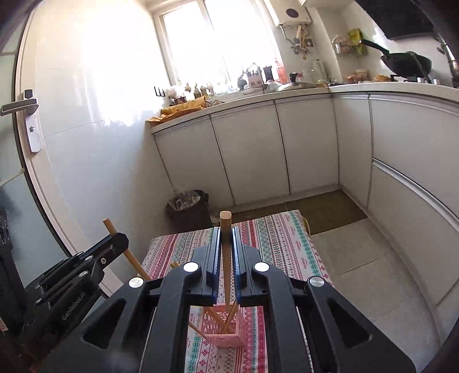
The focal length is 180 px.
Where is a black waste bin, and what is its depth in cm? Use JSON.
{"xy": [193, 218], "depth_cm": 104.7}
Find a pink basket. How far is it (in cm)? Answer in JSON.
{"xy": [235, 339], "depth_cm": 25.0}
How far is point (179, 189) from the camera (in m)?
1.27
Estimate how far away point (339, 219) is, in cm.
95.2
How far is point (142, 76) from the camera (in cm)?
99.7
